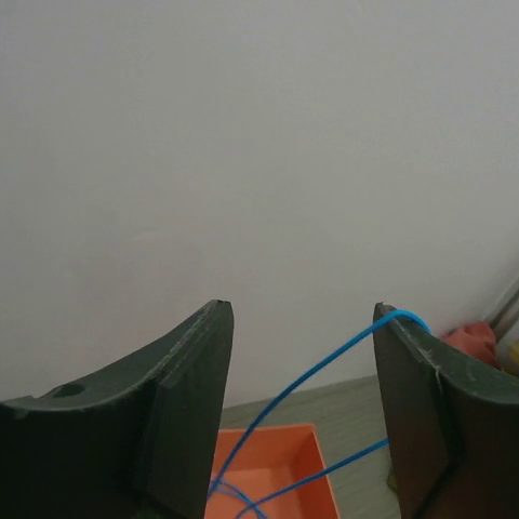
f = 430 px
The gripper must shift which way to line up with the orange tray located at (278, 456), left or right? left
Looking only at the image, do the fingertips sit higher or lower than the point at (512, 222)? lower
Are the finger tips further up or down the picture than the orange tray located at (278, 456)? up
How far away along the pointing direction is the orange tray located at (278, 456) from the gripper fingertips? ~2.9 centimetres
